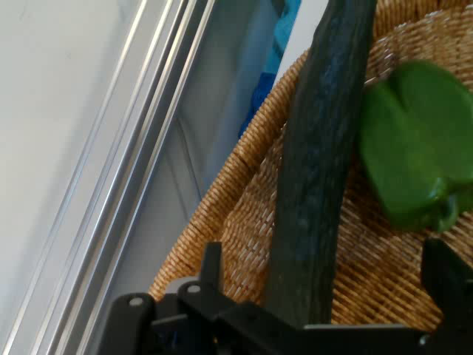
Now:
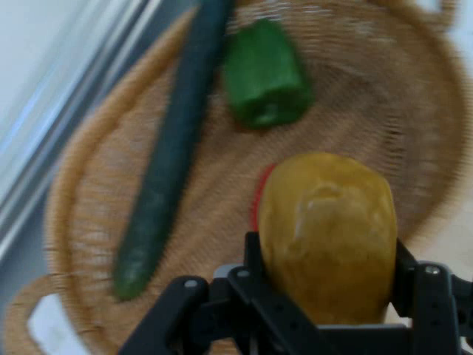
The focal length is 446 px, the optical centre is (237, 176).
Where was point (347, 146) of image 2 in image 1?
out of view
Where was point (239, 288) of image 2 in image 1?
on the gripper
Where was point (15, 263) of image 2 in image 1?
out of view
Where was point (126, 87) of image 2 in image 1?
[216, 196]
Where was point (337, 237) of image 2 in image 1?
out of view
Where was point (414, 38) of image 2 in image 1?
out of view
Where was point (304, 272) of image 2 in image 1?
out of view
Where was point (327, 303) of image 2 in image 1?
out of view
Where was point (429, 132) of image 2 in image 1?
out of view
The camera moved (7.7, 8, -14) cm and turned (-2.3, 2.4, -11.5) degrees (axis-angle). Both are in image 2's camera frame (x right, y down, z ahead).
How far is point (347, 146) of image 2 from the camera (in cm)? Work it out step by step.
Match in image 1: out of view, so can't triangulate
Depth ≈ 37.1 cm
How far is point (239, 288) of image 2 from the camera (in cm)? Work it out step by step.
Match in image 1: it moves with the camera, so can't triangulate
Depth ≈ 12.5 cm
